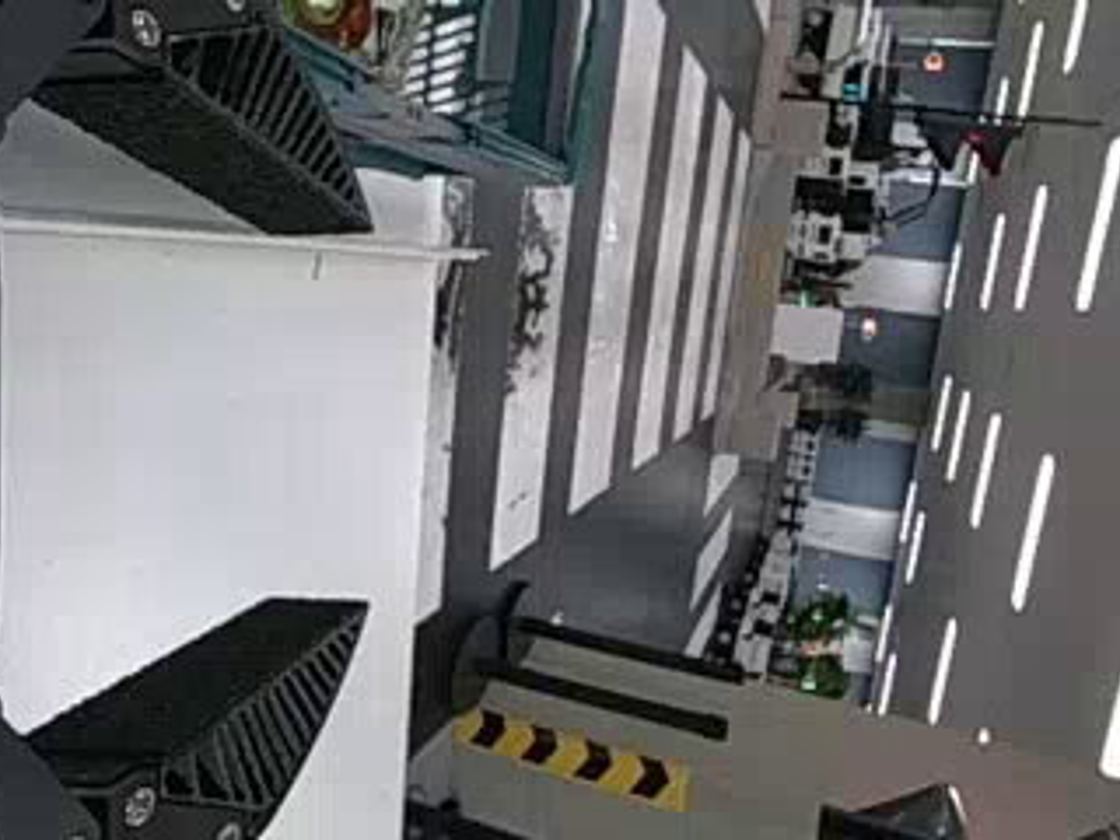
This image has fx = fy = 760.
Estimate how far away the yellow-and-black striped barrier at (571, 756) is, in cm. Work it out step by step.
Actual size ≈ 80.1 cm
Endpoints: (457, 721), (687, 792)
Apparent size = sqrt((687 - 457)^2 + (792 - 721)^2) = 241 px
Distance = focal length * actual size / apparent size = 760 * 80.1 / 241 = 252.6 cm
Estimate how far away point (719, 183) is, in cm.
517.8
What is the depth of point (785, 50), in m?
6.03
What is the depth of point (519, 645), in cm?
291.2
